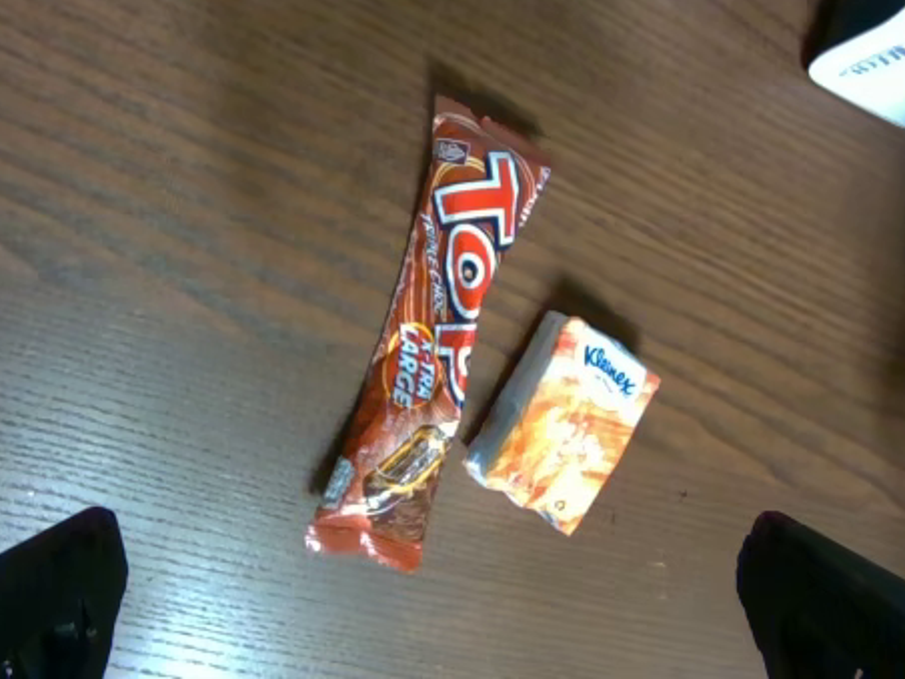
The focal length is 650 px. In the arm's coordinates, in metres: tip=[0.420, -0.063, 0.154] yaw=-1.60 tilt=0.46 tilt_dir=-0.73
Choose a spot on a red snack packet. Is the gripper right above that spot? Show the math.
Red snack packet: pixel (487, 177)
Going straight down, the gripper lands at: (293, 363)
Gap right in the image ~ 0.063 m
Gap up in the image ~ 0.069 m
Image right, in the arm's axes = (cos(yaw), sin(yaw)) = (cos(-1.60), sin(-1.60)) = (-0.029, -1.000)
Image up, in the arm's axes = (-sin(yaw), cos(yaw)) = (1.000, -0.029)
Move = gap right * image right + gap up * image up = 0.063 * (-0.029, -1.000) + 0.069 * (1.000, -0.029) = (0.067, -0.065) m
Goal = tip + move = (0.420, -0.063) + (0.067, -0.065) = (0.487, -0.128) m
Distance to move = sqrt(0.067**2 + (-0.065)**2) = 0.093 m
Lined up (within 0.02 m)? 0.093 >= 0.02, so no
